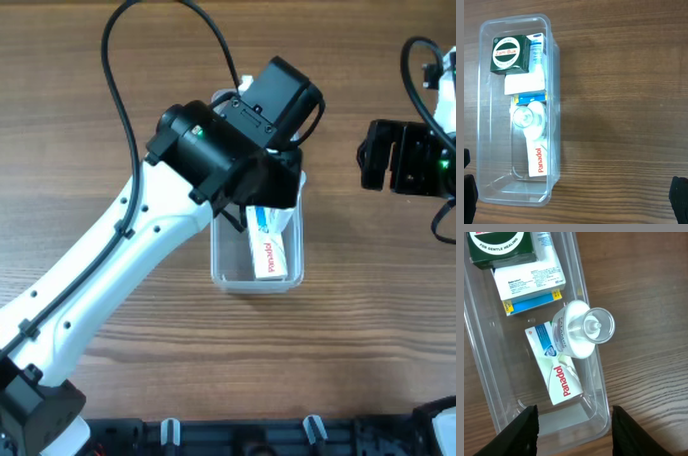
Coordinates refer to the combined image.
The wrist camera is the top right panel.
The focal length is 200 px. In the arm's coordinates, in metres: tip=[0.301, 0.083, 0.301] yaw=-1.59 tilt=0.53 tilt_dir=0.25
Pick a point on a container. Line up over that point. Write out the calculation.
Container: pixel (500, 143)
Going straight down, the gripper lands at: (603, 141)
Error right in the image ≈ -0.226 m
Error up in the image ≈ -0.008 m
Image right, in the arm's axes = (cos(yaw), sin(yaw)) = (cos(-1.59), sin(-1.59)) = (-0.019, -1.000)
Image up, in the arm's axes = (-sin(yaw), cos(yaw)) = (1.000, -0.019)
Move = error right × image right + error up × image up = -0.226 × (-0.019, -1.000) + (-0.008) × (1.000, -0.019) = (-0.004, 0.226) m
Target = tip + move = (0.301, 0.083) + (-0.004, 0.226) = (0.297, 0.309) m
Length of the move = √((-0.004)² + 0.226²) = 0.226 m
Lined up already (within 0.02 m)? 0.226 ≥ 0.02, so no
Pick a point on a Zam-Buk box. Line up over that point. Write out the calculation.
Zam-Buk box: pixel (509, 55)
Going straight down, the gripper lands at: (603, 141)
Error right in the image ≈ -0.156 m
Error up in the image ≈ 0.150 m
Image right, in the arm's axes = (cos(yaw), sin(yaw)) = (cos(-1.59), sin(-1.59)) = (-0.019, -1.000)
Image up, in the arm's axes = (-sin(yaw), cos(yaw)) = (1.000, -0.019)
Move = error right × image right + error up × image up = -0.156 × (-0.019, -1.000) + 0.150 × (1.000, -0.019) = (0.153, 0.153) m
Target = tip + move = (0.301, 0.083) + (0.153, 0.153) = (0.454, 0.236) m
Length of the move = √(0.153² + 0.153²) = 0.216 m
Lined up already (within 0.02 m)? 0.216 ≥ 0.02, so no
